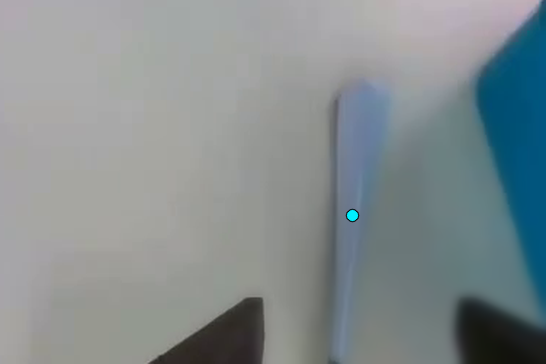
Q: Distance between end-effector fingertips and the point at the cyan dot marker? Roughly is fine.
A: 0.06 meters.
